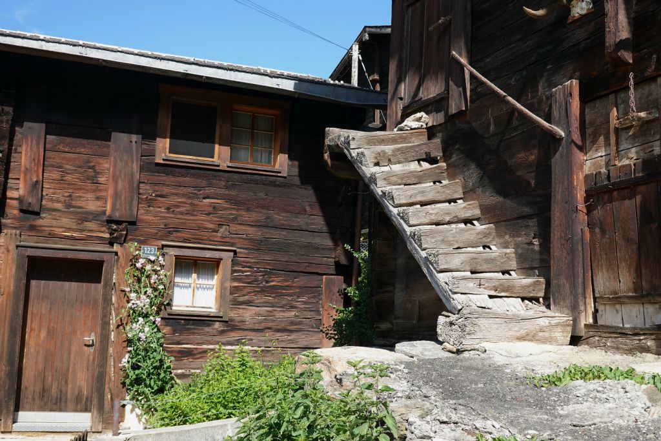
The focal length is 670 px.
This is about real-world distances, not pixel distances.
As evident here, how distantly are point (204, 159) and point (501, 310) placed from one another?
18.4 feet

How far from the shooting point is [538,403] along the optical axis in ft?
13.0

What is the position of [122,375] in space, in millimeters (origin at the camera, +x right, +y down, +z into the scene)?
(-2741, 2046, 8867)

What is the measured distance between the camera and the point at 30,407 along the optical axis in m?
8.80

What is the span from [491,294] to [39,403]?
6.35 meters

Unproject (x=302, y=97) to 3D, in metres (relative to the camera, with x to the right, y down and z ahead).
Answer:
(-0.42, -1.83, 10.02)

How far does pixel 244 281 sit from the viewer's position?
9672 millimetres

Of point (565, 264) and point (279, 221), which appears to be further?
point (279, 221)

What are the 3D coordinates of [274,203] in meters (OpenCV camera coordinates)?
(-0.83, -0.26, 10.00)

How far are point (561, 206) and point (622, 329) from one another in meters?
1.10

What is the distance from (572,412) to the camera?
3.76 meters

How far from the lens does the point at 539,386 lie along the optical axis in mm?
4254

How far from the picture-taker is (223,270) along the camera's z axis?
951 cm

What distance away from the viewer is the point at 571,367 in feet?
14.8

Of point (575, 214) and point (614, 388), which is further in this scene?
point (575, 214)

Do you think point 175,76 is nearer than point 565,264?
No

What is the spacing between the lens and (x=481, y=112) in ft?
22.9

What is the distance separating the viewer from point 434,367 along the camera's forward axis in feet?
15.5

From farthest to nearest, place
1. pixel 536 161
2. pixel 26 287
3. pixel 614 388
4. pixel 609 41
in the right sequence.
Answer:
pixel 26 287, pixel 536 161, pixel 609 41, pixel 614 388

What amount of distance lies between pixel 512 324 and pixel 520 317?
0.33 ft

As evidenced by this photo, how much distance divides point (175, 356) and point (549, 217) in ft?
18.2

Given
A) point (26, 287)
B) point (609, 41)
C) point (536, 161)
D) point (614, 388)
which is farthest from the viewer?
point (26, 287)

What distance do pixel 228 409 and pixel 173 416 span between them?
78 cm
